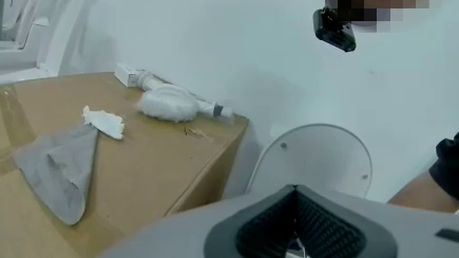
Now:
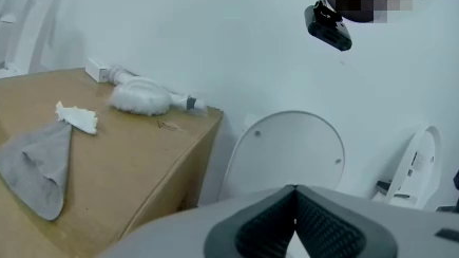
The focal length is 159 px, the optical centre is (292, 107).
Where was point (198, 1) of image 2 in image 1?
[226, 11]
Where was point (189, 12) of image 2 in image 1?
[217, 21]
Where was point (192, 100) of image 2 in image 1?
[219, 108]
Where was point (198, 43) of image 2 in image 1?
[226, 53]
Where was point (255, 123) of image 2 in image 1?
[282, 134]
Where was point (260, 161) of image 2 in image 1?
[284, 173]
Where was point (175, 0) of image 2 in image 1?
[203, 10]
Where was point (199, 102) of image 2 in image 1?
[226, 109]
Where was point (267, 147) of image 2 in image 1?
[293, 160]
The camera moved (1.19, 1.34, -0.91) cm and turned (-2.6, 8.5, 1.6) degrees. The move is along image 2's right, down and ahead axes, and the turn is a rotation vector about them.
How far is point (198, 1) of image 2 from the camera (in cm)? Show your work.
Match in image 1: (226, 11)
Lens distortion: too large to triangulate
Depth by eye ≈ 50.3 cm
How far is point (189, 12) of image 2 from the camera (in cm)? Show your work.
Match in image 1: (217, 21)
Lens distortion: too large to triangulate
Depth by eye ≈ 50.4 cm
